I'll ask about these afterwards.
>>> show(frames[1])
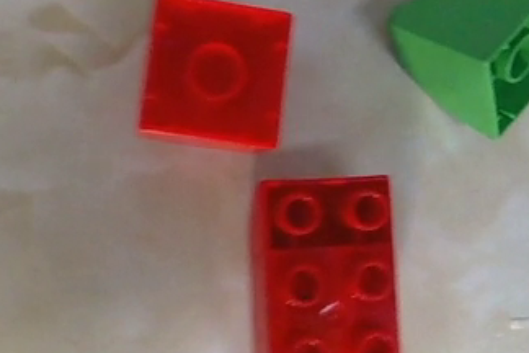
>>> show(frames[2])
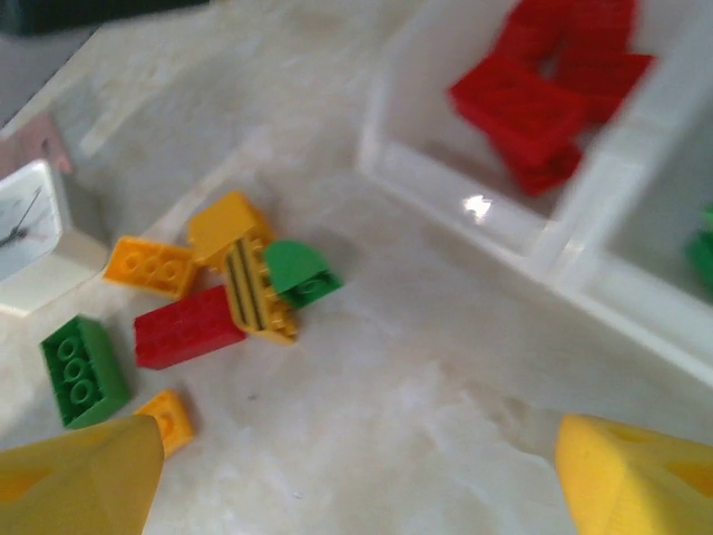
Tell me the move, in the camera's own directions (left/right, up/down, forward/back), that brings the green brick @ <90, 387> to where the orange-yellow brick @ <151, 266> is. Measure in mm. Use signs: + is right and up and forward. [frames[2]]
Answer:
25, 72, 25
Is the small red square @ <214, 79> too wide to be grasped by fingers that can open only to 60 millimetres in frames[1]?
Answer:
No.
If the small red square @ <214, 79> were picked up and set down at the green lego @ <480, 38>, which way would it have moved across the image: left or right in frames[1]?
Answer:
right
